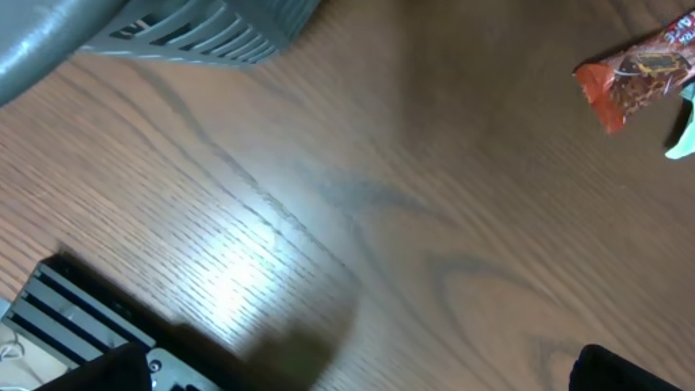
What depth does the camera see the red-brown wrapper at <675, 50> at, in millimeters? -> The camera is 300 millimeters from the red-brown wrapper at <675, 50>.
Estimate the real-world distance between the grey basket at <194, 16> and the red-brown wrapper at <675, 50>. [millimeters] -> Estimated: 322 millimeters.
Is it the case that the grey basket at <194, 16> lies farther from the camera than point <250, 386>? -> no
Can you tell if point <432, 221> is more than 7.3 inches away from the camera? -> yes
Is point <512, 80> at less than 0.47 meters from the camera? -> yes
